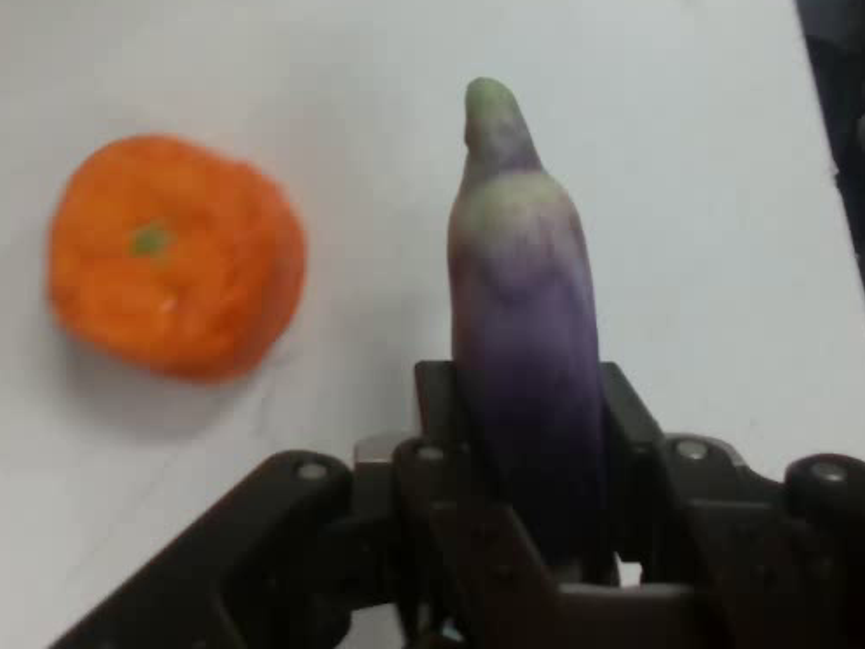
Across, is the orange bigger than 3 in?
No
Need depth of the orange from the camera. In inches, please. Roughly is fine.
9 in
